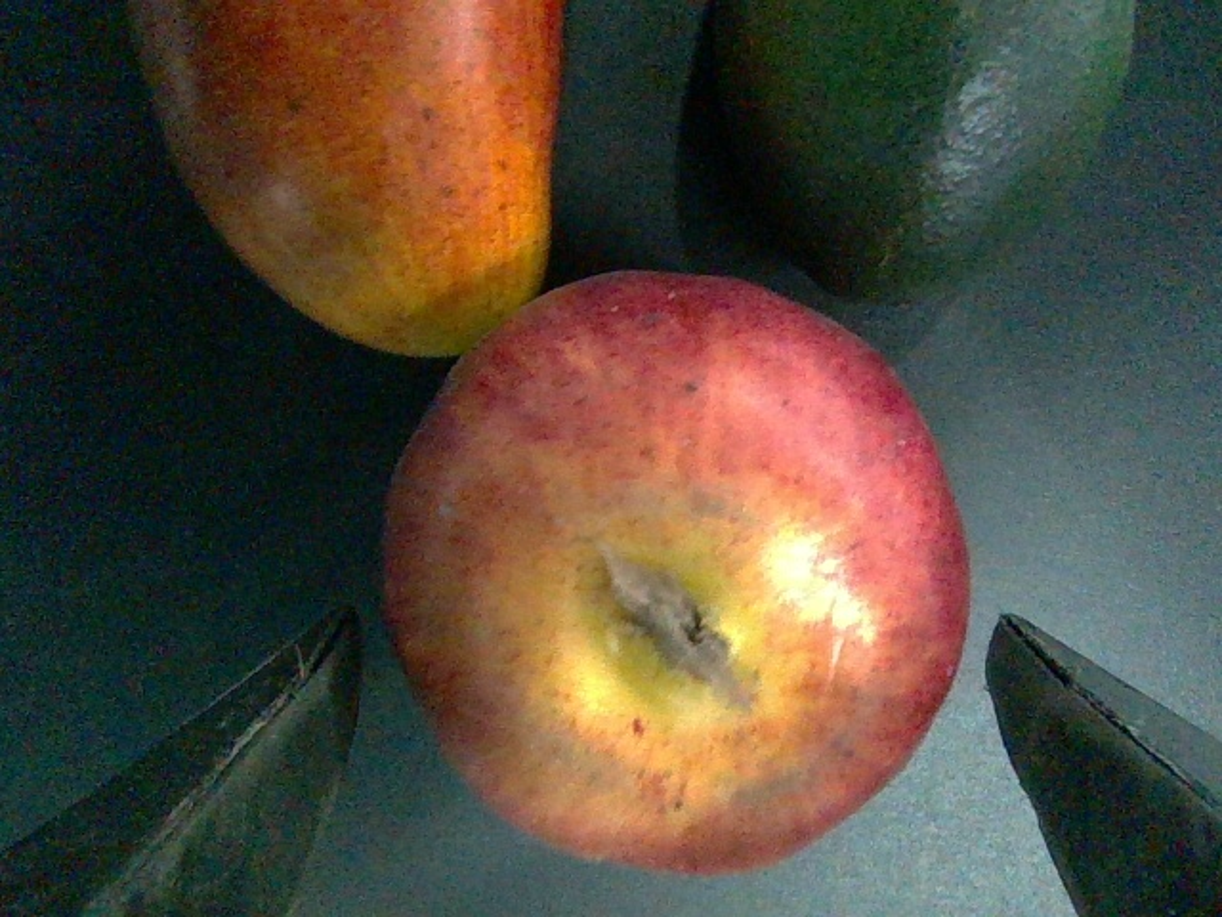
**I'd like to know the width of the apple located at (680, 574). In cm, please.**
Edge to edge, the apple located at (680, 574) spans 6.5 cm.

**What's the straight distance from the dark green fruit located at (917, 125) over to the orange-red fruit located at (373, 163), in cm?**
The Euclidean distance from the dark green fruit located at (917, 125) to the orange-red fruit located at (373, 163) measures 7.1 cm.

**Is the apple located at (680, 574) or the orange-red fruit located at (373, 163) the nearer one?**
Comparing the apple located at (680, 574) and the orange-red fruit located at (373, 163), the smaller distance from the camera belongs to the apple.

